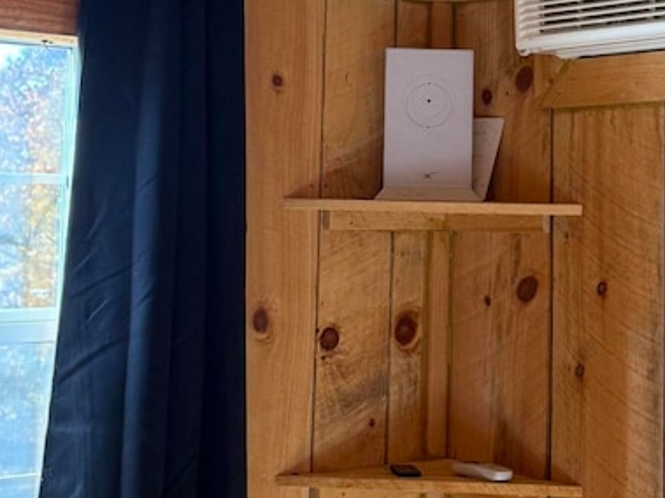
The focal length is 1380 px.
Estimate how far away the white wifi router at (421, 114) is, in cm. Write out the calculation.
Edge pixels: (429, 48), (426, 198)
True size ≈ 24.6 cm
Apparent size = √((429 - 426)² + (198 - 48)²) = 150 px
Distance from the camera = focal length · true size / apparent size = 1380 · 24.6 / 150 = 226.3 cm
